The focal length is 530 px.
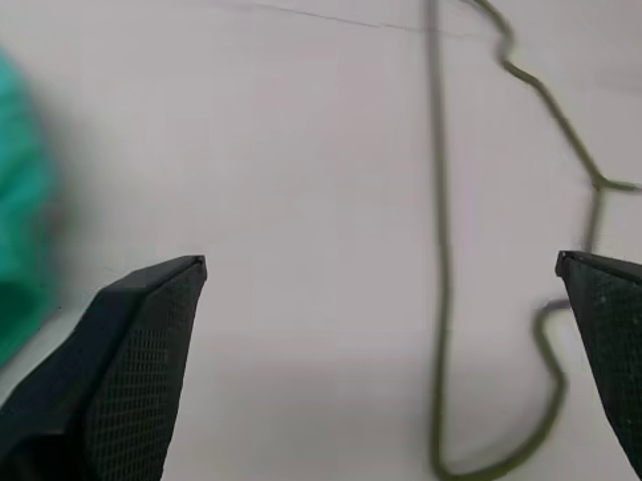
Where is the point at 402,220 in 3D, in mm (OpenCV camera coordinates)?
(38, -9, 244)

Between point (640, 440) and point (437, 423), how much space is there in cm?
12.6

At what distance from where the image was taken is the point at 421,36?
1.047 ft

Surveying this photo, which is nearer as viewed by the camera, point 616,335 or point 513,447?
point 616,335

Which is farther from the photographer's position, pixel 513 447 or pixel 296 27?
pixel 296 27

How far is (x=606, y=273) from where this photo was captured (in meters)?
0.087

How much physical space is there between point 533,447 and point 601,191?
149mm

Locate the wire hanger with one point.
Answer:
[445,237]

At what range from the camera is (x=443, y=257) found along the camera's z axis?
0.779ft

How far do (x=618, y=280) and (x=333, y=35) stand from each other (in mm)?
261

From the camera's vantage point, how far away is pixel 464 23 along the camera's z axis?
334mm

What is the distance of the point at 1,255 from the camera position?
16.1cm

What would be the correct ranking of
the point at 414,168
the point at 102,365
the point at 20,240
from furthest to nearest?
the point at 414,168 > the point at 20,240 > the point at 102,365

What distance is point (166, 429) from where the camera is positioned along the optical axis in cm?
8.1

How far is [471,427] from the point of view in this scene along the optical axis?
0.198 m

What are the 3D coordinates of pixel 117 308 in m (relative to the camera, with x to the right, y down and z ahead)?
(-0.028, 0.009, 0.073)

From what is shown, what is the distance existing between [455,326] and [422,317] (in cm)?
1.5

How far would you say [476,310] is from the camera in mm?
226
